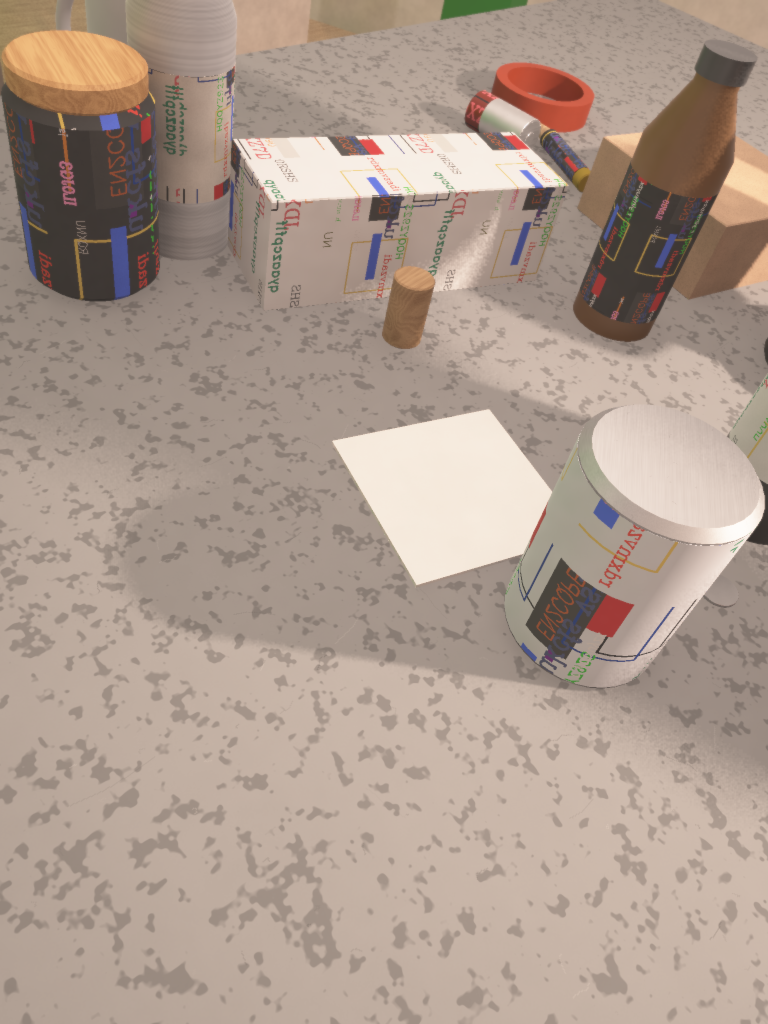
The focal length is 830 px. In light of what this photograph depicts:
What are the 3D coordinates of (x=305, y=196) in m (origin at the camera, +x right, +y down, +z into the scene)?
(-0.045, -0.180, 0.475)

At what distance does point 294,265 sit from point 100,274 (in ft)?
0.369

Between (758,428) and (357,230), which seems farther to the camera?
(357,230)

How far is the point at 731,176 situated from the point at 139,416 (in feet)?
1.591

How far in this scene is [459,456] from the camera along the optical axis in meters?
0.458

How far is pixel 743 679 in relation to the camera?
392 millimetres

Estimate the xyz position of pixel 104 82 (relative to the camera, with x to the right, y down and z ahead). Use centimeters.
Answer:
(-13.8, -21.3, 41.1)

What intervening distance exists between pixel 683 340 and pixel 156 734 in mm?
445

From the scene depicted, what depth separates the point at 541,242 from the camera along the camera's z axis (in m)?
0.573

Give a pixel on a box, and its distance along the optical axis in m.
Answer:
(387, 213), 0.502 m

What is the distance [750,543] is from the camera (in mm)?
455

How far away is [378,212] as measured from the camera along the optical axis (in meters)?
0.499

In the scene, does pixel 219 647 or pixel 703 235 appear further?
pixel 703 235

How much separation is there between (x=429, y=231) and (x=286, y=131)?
240 millimetres

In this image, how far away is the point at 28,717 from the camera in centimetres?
32.0

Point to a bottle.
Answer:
[665,198]

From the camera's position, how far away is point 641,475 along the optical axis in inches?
12.11

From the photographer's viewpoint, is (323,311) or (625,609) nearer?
(625,609)

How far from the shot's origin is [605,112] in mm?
840
